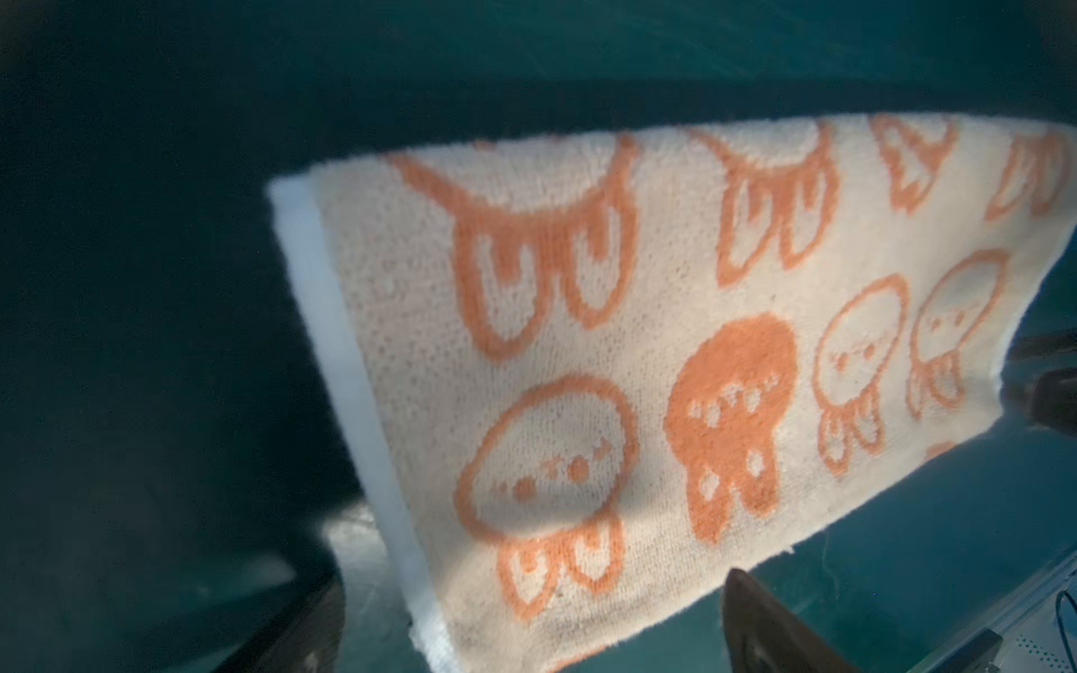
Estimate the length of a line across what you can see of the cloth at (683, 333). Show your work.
Real size ≈ 14.2 cm
Endpoints: (668, 128), (703, 595)
Apparent size = √((703 - 668)² + (595 - 128)²) = 468 px
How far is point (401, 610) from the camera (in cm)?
10.4
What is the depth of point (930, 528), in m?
0.233
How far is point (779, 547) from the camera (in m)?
0.146
